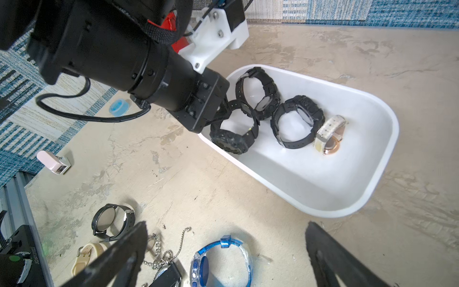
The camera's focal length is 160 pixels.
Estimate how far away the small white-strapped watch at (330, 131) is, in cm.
20.6
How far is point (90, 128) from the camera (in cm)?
47.6
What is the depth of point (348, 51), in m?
0.335
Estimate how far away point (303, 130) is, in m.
0.275
